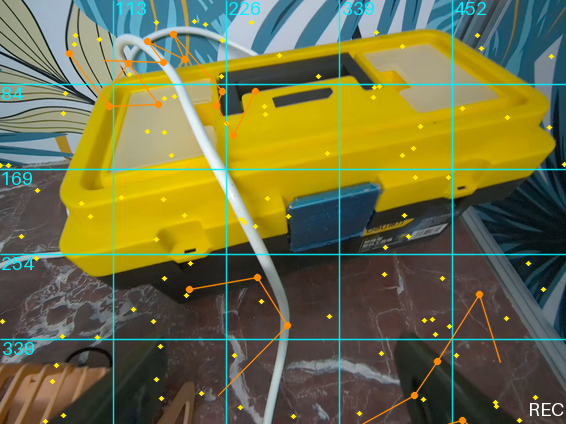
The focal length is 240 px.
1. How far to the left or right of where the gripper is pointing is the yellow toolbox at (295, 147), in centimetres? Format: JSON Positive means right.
{"right_cm": 0.8}
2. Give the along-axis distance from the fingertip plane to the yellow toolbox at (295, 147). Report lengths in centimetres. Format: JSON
{"estimate_cm": 10.2}
